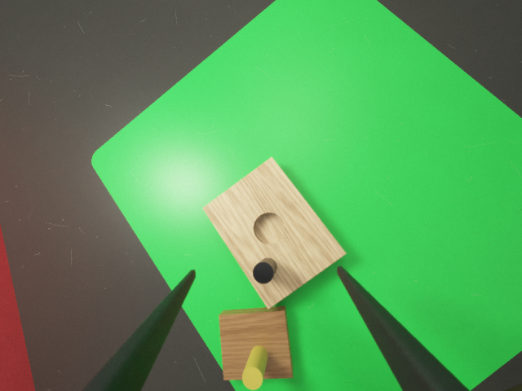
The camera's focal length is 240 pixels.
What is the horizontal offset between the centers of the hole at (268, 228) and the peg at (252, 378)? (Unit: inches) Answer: 4
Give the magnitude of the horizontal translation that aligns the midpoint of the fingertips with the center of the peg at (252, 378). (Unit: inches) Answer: 3
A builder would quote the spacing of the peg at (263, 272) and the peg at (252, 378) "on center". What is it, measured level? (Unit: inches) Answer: 3
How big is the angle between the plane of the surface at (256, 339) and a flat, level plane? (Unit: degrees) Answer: 0
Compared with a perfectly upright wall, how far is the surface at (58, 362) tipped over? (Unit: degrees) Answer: 90
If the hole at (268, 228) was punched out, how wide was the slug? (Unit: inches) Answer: 1
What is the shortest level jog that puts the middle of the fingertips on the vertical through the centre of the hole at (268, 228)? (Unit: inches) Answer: 1
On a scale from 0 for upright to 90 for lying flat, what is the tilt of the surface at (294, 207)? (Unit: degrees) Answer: 90
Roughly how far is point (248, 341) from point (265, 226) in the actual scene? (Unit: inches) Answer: 4
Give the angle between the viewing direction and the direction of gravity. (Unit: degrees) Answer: 12
